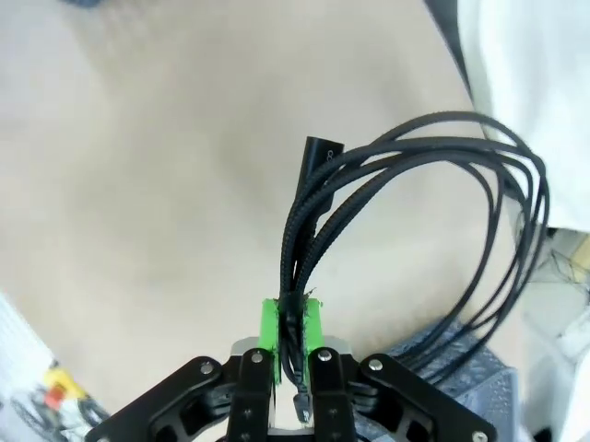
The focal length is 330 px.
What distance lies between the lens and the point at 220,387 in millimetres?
93

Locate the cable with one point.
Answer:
(415, 161)

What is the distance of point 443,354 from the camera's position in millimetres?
313

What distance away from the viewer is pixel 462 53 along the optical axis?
0.270 m

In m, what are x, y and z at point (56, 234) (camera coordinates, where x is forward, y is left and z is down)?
(0.300, 0.262, 0.006)

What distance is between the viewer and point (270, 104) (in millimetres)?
281

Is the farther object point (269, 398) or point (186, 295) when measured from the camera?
point (186, 295)

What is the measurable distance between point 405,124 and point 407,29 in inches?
3.82

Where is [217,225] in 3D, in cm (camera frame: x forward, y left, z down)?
(31.3, 7.5, -0.3)

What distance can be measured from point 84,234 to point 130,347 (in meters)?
0.148

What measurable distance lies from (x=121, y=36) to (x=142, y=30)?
0.022 metres

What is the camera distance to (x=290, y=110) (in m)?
0.284

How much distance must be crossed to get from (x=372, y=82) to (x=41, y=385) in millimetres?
847

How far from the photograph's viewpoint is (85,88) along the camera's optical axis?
0.845 feet

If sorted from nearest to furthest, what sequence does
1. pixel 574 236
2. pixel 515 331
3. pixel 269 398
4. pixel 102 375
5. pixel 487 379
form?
pixel 269 398 < pixel 487 379 < pixel 102 375 < pixel 515 331 < pixel 574 236

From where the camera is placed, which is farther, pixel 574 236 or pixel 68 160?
pixel 574 236

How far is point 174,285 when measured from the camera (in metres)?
0.330

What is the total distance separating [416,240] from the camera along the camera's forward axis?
0.335 metres
